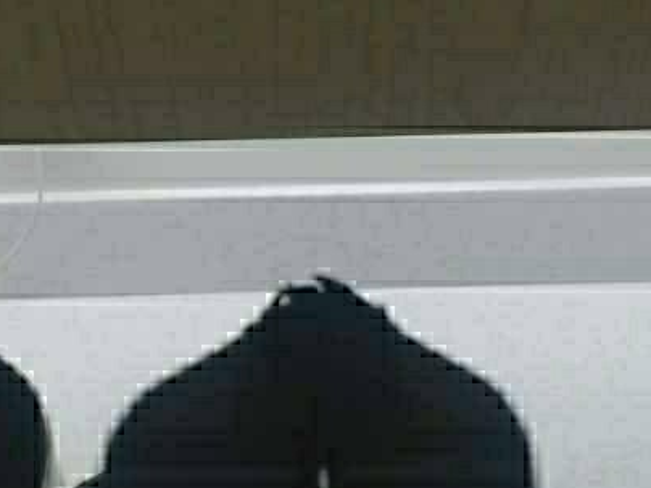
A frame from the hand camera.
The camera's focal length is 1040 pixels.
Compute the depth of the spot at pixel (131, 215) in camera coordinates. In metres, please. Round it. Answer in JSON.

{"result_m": 0.72}

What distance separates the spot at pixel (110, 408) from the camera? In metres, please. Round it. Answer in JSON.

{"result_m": 0.69}

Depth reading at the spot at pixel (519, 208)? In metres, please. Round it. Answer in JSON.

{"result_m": 0.70}

